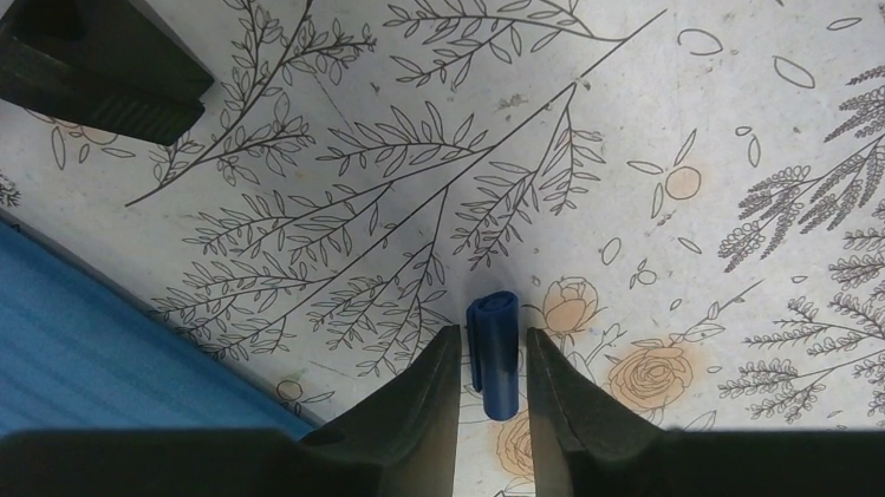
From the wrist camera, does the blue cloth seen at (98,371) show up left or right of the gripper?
Left

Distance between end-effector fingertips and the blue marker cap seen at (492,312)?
1.3 cm

